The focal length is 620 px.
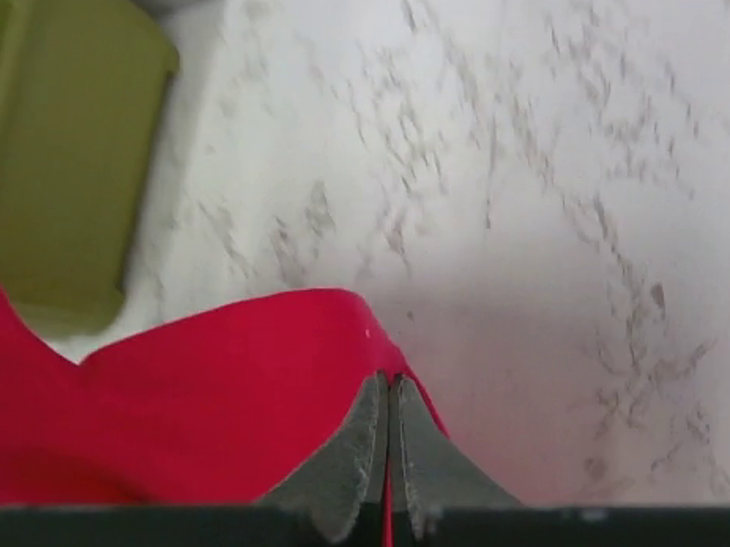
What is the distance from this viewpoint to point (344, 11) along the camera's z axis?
1.802 ft

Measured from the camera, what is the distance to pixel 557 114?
1.350 ft

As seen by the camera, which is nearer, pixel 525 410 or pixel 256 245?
pixel 525 410

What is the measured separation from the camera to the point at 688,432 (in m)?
0.321

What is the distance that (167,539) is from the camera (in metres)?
0.033

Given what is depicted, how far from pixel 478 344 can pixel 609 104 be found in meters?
0.176

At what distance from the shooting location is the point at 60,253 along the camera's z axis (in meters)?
0.554

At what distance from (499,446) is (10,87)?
45.9 centimetres

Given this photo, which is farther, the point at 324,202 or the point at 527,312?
the point at 324,202

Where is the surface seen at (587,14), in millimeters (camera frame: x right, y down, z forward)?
(151, -175, 418)

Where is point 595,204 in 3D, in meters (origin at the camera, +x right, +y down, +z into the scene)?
(0.144, -0.043, 0.382)

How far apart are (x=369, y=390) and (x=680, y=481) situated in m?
0.265

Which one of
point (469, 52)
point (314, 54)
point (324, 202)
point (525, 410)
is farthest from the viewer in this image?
point (314, 54)

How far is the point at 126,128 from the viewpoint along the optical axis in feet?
1.987

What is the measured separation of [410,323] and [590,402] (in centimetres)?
13.5

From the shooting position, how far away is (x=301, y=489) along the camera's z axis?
0.082 meters

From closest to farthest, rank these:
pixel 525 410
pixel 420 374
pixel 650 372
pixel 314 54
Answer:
1. pixel 650 372
2. pixel 525 410
3. pixel 420 374
4. pixel 314 54

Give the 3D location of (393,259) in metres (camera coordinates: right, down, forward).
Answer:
(0.021, -0.010, 0.457)

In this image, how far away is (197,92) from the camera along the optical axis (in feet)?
2.094

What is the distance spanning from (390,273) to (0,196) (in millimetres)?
315

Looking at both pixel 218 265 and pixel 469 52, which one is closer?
pixel 469 52

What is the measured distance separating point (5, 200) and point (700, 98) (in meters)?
0.510

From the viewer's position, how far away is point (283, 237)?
0.524 meters
